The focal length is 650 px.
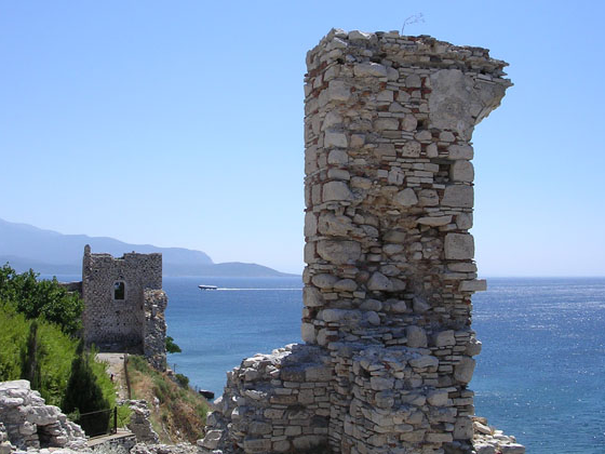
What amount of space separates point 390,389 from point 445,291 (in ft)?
5.56

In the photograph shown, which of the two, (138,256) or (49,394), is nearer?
(49,394)

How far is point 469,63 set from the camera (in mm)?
8188

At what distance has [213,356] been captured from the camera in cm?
5831

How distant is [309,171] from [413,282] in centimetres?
188

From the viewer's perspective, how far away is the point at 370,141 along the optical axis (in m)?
7.72

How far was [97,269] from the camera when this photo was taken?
33088 millimetres

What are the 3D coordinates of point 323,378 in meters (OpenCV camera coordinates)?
(0.24, 1.74, 7.45)

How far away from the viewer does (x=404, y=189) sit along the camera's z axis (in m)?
7.82

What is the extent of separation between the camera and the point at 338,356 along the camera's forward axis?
735 cm

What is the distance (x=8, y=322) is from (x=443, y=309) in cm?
1256

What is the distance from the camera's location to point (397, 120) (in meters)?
7.77

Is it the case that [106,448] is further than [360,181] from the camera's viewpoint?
Yes

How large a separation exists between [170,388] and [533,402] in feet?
65.5

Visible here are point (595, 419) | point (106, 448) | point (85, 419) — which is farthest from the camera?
point (595, 419)

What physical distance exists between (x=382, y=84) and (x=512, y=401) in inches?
1239

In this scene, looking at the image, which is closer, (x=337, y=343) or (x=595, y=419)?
(x=337, y=343)

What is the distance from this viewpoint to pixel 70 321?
25173mm

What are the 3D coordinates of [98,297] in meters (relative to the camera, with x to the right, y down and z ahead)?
(-10.49, 3.65, 33.03)

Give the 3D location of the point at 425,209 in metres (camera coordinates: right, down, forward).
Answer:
(1.48, -0.22, 7.90)

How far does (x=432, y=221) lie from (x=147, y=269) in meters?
27.6

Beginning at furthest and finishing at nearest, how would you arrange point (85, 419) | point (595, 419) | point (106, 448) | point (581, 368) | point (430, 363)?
point (581, 368) > point (595, 419) > point (85, 419) > point (106, 448) > point (430, 363)

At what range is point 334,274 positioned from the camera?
7722mm
